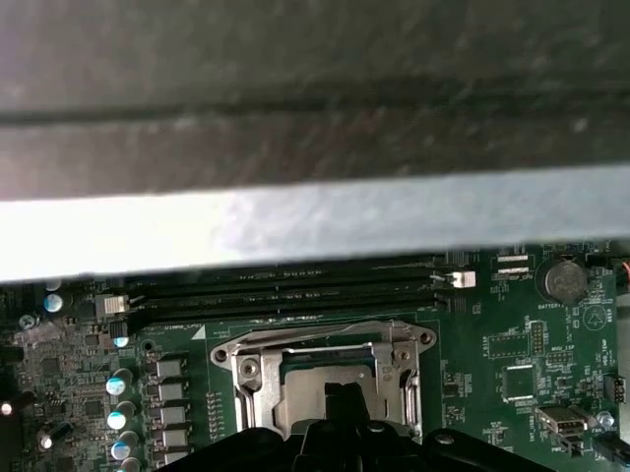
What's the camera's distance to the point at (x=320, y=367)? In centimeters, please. 17.1
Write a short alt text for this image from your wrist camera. A black gripper over the processor socket of a green motherboard.
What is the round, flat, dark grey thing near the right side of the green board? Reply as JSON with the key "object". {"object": "coin cell battery"}
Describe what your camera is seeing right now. A green circuit board with a metal-framed processor socket, memory slots and various small components lies below a black gripper, while a blurry dark and pale bar blocks the upper part of the view.
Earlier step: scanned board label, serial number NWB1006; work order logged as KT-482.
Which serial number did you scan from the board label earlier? NWB1006
